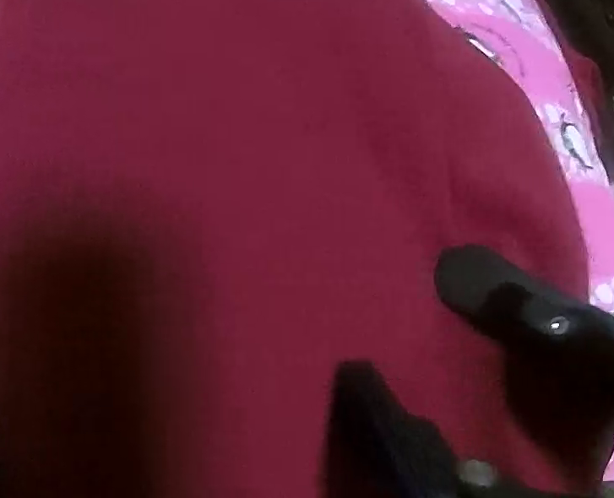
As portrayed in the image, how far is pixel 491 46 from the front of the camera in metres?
0.346

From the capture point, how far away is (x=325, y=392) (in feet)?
0.345

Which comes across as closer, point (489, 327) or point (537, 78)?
point (489, 327)

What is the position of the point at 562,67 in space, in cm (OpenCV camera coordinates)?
(25.8, -16.8, 44.2)

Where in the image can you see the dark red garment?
(237, 138)

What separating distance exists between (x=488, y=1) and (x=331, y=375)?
37.3 centimetres

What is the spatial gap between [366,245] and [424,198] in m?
0.031

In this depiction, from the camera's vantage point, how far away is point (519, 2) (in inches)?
16.96

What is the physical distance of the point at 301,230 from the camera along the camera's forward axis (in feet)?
0.373

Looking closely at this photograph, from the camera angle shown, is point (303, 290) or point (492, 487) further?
point (303, 290)

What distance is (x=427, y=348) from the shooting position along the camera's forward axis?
132mm

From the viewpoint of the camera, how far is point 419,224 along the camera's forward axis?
144 mm

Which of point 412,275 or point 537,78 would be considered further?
point 537,78

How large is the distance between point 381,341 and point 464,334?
1.34 inches

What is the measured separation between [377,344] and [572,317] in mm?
58

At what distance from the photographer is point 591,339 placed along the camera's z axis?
0.407ft

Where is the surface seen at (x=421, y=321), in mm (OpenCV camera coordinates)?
(31, 19, 133)

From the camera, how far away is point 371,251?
127 mm
